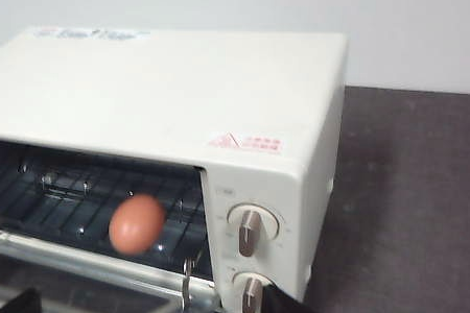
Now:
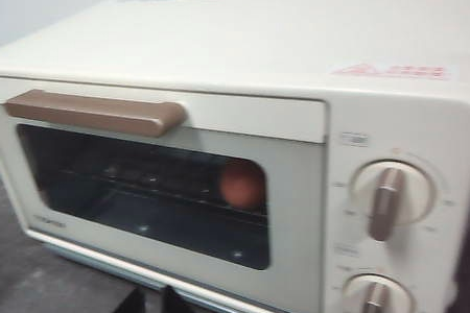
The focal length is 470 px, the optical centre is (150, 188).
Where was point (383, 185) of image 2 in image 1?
[244, 224]
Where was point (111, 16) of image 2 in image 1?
[32, 54]
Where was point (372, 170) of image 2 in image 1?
[239, 210]
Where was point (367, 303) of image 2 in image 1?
[245, 292]
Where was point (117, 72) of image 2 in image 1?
[48, 134]
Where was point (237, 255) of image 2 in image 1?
[157, 257]
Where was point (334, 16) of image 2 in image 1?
[214, 71]
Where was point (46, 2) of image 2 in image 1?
out of view
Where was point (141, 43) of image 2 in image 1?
[64, 96]
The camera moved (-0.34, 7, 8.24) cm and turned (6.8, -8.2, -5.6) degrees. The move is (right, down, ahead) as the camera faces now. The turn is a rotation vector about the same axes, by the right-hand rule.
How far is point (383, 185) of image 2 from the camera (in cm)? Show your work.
In image 1: (244, 224)
Lens distortion: small
With the camera's turn undone = (244, 224) rotated by (-6.8, 8.2, 5.6) degrees = (312, 297)
Shift in y = 297 - 185 = 112 px
Pixels from centre = 297 - 188 = 109 px
Depth = (focal length * move down - pixels from centre * move ahead) / shift = (470 * 7 - 109 * 8.24) / 112 = (3290 - 898.16) / 112 = 2391.84 / 112 = 21.4 cm
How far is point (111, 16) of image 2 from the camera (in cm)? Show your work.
In image 1: (32, 54)
Lens distortion: small
With the camera's turn undone = (32, 54) rotated by (-6.8, 8.2, 5.6) degrees = (114, 108)
Shift in y = 108 - 16 = 92 px
Pixels from centre = 108 - 188 = -80 px
Depth = (focal length * move down - pixels from centre * move ahead) / shift = (470 * 7 - (-80) * 8.24) / 92 = (3290 - (-659.2)) / 92 = 3949.2 / 92 = 42.9 cm
